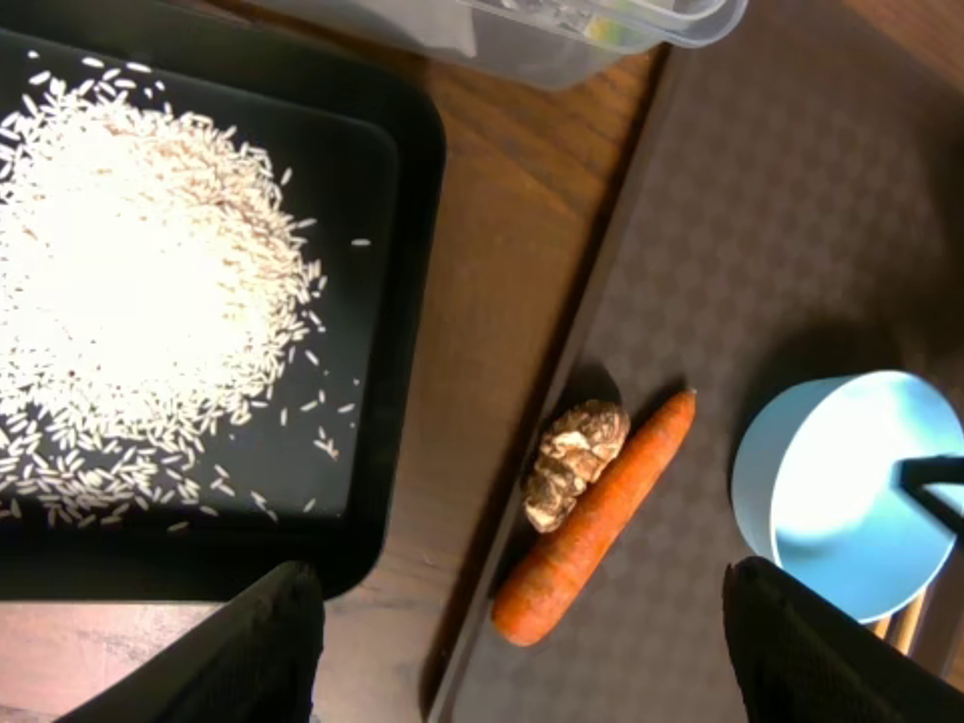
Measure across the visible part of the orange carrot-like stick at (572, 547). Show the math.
Physical span ≈ 13.3 cm
Endpoints: (505, 638), (689, 392)
Span in the image = √((689 − 505)² + (638 − 392)²) = 307 px
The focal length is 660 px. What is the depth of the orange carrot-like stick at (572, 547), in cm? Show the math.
Distance = focal length × physical span ÷ span in the image = 660 × 13.3 ÷ 307 = 28.6 cm
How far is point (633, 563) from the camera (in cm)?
31.3
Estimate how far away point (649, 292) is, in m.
0.302
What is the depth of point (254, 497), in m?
0.253
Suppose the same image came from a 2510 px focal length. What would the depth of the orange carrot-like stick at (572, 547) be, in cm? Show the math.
Distance = focal length × physical span ÷ span in the image = 2510 × 13.3 ÷ 307 = 108.7 cm
